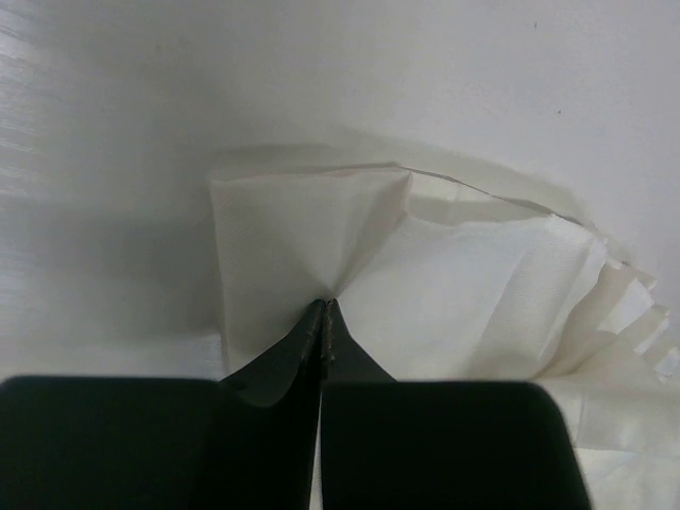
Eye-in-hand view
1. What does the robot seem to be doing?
It seems to be handling a piece of thin white cloth or tissue on a white surface.
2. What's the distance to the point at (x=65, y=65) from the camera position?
89 millimeters
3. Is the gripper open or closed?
The gripper looks closed, with its tips together.
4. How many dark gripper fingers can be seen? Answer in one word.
Two
